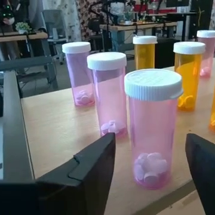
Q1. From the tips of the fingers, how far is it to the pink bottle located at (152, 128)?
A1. 1.7 cm

